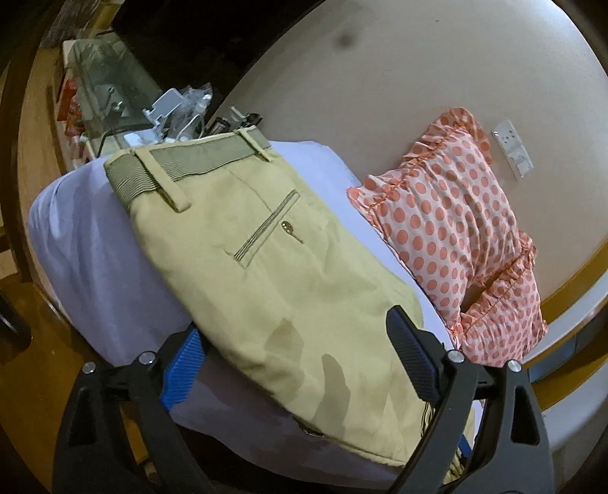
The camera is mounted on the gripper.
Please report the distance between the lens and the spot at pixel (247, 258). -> About 131 millimeters.
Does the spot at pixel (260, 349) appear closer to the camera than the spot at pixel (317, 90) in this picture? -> Yes.
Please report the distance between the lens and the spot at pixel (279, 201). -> About 195 millimeters.
